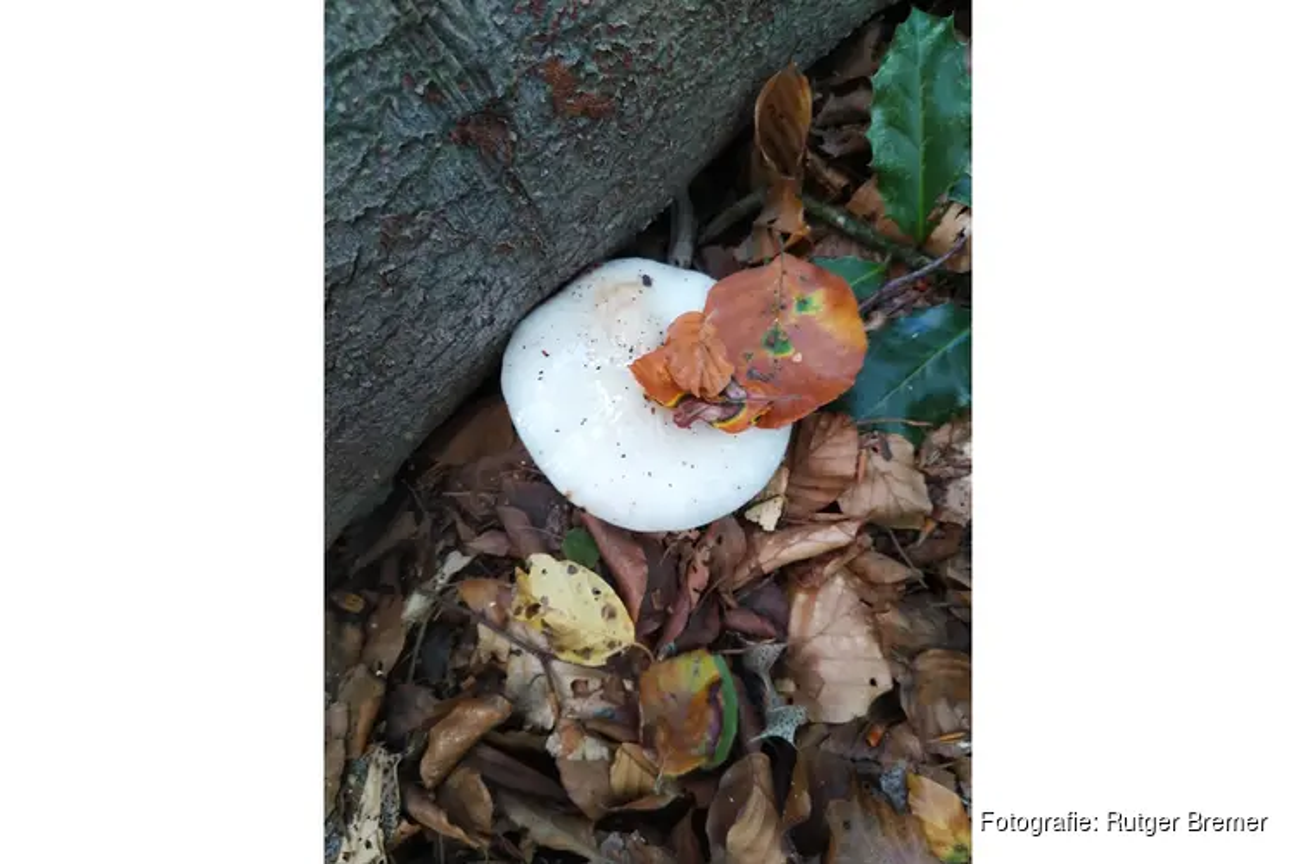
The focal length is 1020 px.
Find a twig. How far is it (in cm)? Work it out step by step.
Location: (863, 232)
Edges: (802, 199), (925, 265)
Size in the image = √((925 − 802)² + (265 − 199)²) = 140 px
Physical size ≈ 5.2 cm
Distance = focal length × physical size ÷ size in the image = 1020 × 5.2 ÷ 140 = 37.9 cm
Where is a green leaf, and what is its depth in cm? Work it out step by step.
Location: (920, 120)
Edges: (911, 237), (928, 16)
Size in the image = √((928 − 911)² + (237 − 16)²) = 222 px
Physical size ≈ 7.7 cm
Distance = focal length × physical size ÷ size in the image = 1020 × 7.7 ÷ 222 = 35.4 cm
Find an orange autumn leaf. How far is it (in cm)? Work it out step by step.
Location: (788, 336)
Edges: (759, 268), (819, 406)
Size in the image = √((819 − 759)² + (406 − 268)²) = 150 px
Physical size ≈ 5.0 cm
Distance = focal length × physical size ÷ size in the image = 1020 × 5.0 ÷ 150 = 34.0 cm
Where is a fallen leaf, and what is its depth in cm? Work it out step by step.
Location: (835, 652)
Edges: (823, 583), (847, 719)
Size in the image = √((847 − 823)² + (719 − 583)²) = 138 px
Physical size ≈ 5.1 cm
Distance = focal length × physical size ÷ size in the image = 1020 × 5.1 ÷ 138 = 37.7 cm
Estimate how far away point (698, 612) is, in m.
0.379
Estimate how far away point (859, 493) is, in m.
0.382
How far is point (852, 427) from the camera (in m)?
0.378
